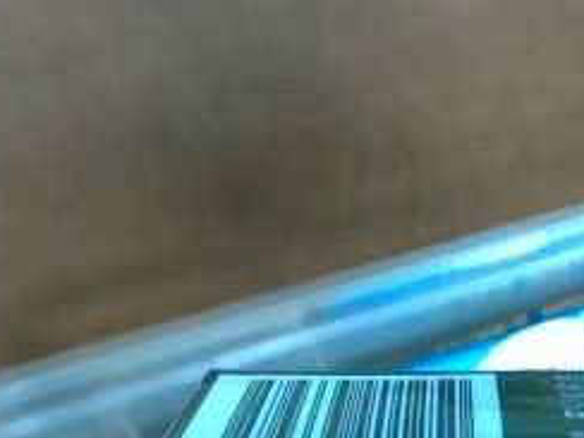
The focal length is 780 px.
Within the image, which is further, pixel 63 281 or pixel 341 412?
pixel 63 281

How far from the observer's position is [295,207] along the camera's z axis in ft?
1.07

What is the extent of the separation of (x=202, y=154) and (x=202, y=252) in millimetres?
42

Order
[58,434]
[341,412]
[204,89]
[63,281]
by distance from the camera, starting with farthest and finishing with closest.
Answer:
[204,89] → [63,281] → [58,434] → [341,412]

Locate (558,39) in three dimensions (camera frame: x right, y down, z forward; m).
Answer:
(0.127, -0.087, 0.361)

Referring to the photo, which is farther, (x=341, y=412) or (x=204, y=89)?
(x=204, y=89)

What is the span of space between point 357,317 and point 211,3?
6.03 inches

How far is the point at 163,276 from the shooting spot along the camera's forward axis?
316 millimetres

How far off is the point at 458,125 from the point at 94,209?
0.15 meters

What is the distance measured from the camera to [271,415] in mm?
77

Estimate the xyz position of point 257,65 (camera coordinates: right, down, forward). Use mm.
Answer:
(-13, -65, 349)

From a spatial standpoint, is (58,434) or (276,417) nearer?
(276,417)

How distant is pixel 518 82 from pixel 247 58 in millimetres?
121

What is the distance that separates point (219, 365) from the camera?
30.1cm

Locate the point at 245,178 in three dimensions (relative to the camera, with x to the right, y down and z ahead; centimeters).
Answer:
(-1.7, -1.6, 33.1)

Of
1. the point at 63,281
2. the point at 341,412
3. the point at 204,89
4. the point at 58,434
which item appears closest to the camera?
the point at 341,412

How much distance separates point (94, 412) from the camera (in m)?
0.29

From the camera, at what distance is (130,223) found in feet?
1.06

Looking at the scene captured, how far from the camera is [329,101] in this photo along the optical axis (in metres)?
0.34

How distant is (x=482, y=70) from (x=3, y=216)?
206 millimetres

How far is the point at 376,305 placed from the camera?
30.3 cm

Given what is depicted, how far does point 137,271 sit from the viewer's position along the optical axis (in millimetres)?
316

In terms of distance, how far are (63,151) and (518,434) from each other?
0.945 ft
